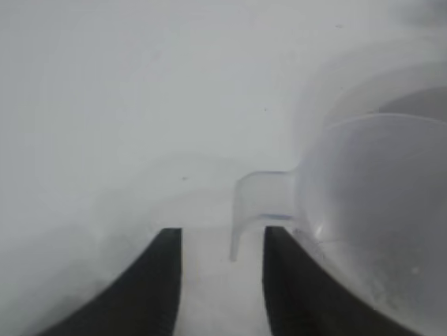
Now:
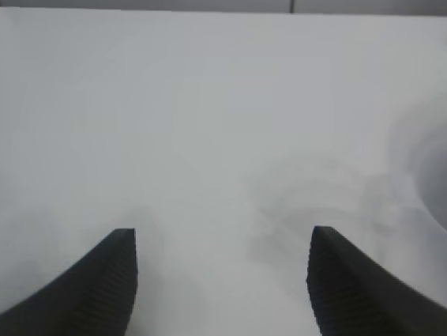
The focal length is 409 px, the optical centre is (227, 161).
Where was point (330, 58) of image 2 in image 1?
[228, 27]
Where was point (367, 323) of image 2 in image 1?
on the gripper
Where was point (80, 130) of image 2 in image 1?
out of view
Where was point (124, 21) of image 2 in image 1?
out of view
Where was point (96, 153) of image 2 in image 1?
out of view
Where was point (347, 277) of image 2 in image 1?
on the gripper
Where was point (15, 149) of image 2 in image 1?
out of view
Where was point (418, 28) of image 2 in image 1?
out of view
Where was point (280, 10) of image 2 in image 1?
out of view
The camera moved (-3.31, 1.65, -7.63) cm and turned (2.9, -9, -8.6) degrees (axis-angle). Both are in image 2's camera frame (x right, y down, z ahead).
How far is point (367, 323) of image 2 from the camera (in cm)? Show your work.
In image 1: it moves with the camera, so can't triangulate
Depth by eye ~ 8.2 cm
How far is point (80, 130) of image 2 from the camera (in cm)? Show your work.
In image 1: out of view, so can't triangulate
Depth by eye ~ 33.0 cm
